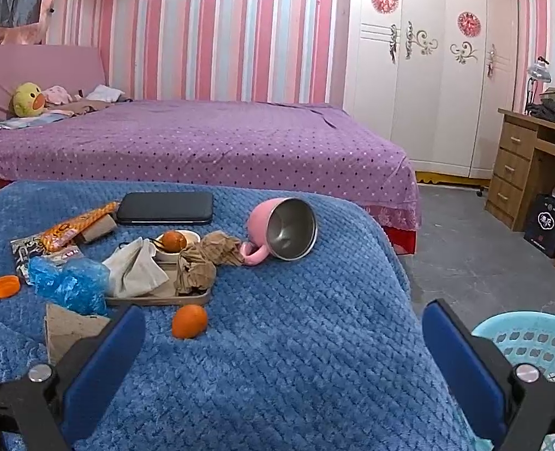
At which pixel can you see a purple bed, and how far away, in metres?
(183,146), 1.129 metres

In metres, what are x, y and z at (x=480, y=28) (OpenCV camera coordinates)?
(1.670, -1.586, 2.030)

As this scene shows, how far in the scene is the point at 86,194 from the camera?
0.539 m

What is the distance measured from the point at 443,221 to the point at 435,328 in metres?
1.980

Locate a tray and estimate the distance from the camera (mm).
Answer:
[172, 298], 325 mm

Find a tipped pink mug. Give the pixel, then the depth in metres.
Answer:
(284, 230), 0.465 metres

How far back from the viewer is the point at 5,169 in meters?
1.092

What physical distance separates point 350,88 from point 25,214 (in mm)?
2283

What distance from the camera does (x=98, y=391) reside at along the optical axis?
0.074 m

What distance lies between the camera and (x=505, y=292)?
1.186 metres

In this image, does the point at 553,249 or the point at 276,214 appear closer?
the point at 276,214

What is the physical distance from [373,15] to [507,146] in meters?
1.342

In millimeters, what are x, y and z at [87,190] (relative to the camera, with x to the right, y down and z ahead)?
(-356, -61, 557)

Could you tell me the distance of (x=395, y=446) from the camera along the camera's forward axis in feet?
0.634

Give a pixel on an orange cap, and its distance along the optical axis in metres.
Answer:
[6,286], 0.297 metres

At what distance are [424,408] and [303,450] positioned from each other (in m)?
0.101

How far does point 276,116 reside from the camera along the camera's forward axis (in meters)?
1.789

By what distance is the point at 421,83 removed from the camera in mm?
2252

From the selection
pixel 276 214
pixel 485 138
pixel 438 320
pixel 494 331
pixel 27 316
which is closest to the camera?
pixel 438 320

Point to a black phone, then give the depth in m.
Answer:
(165,208), 0.504 m

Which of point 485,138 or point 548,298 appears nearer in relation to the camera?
point 548,298

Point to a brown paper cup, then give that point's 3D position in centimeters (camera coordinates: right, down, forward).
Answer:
[74, 328], at (-15.3, 8.1, 21.3)

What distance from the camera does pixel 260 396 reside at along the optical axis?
238 millimetres
